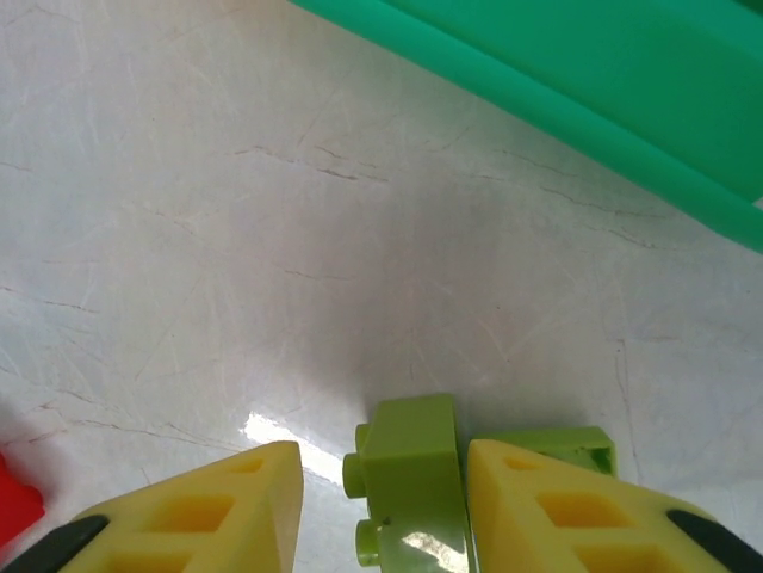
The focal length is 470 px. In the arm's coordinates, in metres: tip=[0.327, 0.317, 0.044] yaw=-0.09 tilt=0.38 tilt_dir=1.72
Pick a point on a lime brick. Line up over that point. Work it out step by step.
Lime brick: pixel (411, 478)
Where the gripper would land: (384, 458)
Offset right in the image ≈ 0.005 m
Offset up in the image ≈ -0.005 m
Image right, in the arm's axes = (cos(yaw), sin(yaw)) = (cos(-0.09), sin(-0.09)) = (0.996, -0.090)
Image up, in the arm's axes = (-sin(yaw), cos(yaw)) = (0.090, 0.996)
Move = offset right * image right + offset up * image up = 0.005 * (0.996, -0.090) + (-0.005) * (0.090, 0.996) = (0.005, -0.005) m
New position = tip + move = (0.327, 0.317) + (0.005, -0.005) = (0.332, 0.312) m
Distance to move = sqrt(0.005^2 + (-0.005)^2) = 0.007 m
Lined up already (within 0.02 m)? 0.007 < 0.02, so yes
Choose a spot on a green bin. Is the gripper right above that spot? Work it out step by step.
Green bin: pixel (572, 108)
Where the gripper would land: (384, 458)
Offset right in the image ≈ 0.033 m
Offset up in the image ≈ 0.065 m
Image right, in the arm's axes = (cos(yaw), sin(yaw)) = (cos(-0.09), sin(-0.09)) = (0.996, -0.090)
Image up, in the arm's axes = (-sin(yaw), cos(yaw)) = (0.090, 0.996)
Move = offset right * image right + offset up * image up = 0.033 * (0.996, -0.090) + 0.065 * (0.090, 0.996) = (0.039, 0.062) m
New position = tip + move = (0.327, 0.317) + (0.039, 0.062) = (0.366, 0.379) m
Distance to move = sqrt(0.039^2 + 0.062^2) = 0.073 m
Lined up (within 0.02 m)? 0.073 >= 0.02, so no
